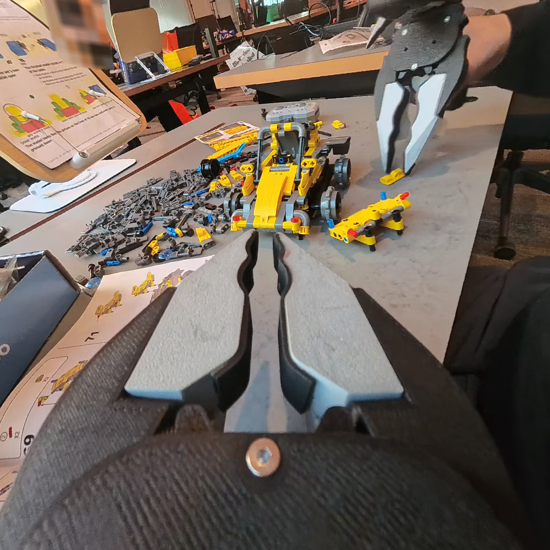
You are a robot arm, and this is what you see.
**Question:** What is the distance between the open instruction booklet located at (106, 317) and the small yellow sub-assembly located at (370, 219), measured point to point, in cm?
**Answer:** 26.2 cm

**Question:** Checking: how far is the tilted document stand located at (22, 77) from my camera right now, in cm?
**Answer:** 42.0 cm

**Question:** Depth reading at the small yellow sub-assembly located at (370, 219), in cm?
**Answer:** 26.1 cm

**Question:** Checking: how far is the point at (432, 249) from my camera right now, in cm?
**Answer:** 24.8 cm

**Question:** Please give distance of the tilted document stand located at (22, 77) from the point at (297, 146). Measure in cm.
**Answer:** 47.3 cm

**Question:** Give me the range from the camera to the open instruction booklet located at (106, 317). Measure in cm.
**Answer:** 25.8 cm

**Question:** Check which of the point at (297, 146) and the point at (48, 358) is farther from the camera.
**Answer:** The point at (297, 146)

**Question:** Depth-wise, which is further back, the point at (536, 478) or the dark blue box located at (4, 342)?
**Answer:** The dark blue box located at (4, 342)

